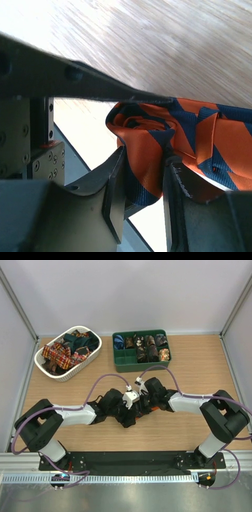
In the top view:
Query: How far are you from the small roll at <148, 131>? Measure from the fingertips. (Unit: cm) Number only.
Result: 3.6
